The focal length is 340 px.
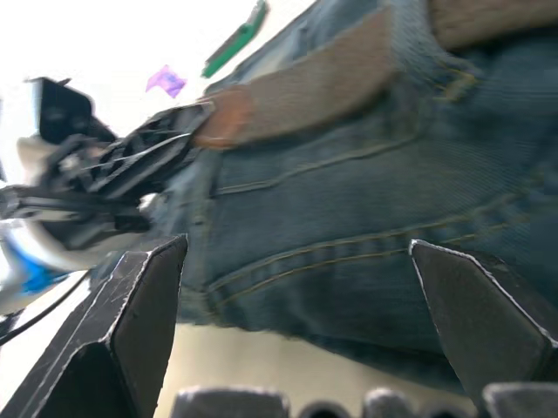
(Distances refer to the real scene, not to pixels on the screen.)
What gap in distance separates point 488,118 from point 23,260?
0.217 metres

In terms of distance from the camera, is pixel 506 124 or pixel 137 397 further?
pixel 506 124

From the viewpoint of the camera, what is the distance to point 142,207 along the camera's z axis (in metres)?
0.188

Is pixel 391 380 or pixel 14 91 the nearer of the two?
pixel 391 380

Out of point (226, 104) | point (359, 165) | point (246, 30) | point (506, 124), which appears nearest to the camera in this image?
point (506, 124)

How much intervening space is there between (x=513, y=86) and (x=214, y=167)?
13.1 cm

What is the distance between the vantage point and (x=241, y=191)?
0.552 ft

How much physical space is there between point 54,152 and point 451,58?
191 millimetres

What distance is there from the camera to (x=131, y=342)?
0.062 m

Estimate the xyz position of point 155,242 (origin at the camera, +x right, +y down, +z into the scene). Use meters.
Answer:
(-0.032, 0.009, 0.088)

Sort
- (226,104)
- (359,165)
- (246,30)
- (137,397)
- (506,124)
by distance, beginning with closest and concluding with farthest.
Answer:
(137,397) → (506,124) → (359,165) → (226,104) → (246,30)

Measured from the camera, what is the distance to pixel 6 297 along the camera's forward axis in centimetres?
20.0

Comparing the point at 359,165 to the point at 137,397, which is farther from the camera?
the point at 359,165

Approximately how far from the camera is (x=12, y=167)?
0.600ft

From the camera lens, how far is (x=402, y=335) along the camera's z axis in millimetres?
108

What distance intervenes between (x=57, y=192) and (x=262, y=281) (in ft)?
0.349

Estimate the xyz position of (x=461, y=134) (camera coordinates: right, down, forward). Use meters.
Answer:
(0.056, -0.022, 0.105)

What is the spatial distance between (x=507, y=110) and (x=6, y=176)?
23.0 cm

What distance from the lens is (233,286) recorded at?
151mm

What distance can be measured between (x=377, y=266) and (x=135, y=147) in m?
0.130

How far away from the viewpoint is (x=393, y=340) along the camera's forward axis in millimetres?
110

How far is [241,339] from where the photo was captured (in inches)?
6.51

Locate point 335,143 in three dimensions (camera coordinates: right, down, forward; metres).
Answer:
(0.023, -0.027, 0.145)
